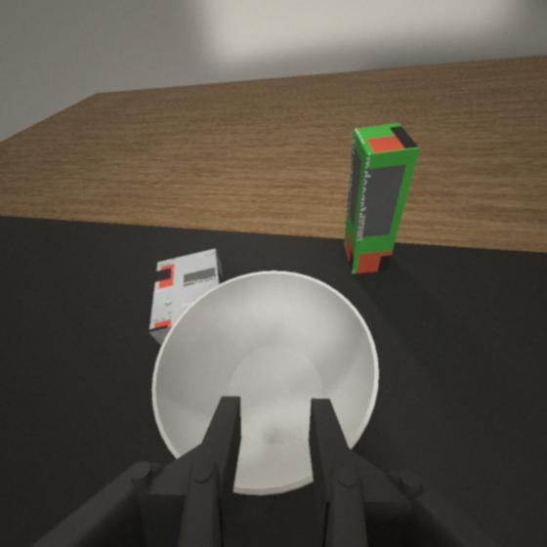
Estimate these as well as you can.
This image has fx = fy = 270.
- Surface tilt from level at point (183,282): 0°
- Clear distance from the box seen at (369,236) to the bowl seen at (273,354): 7.3cm
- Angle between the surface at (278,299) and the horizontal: 71°
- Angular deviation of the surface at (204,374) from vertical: 34°
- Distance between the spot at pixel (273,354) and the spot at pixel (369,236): 13.6cm
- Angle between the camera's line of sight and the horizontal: 48°
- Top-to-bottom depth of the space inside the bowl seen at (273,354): 6.4cm
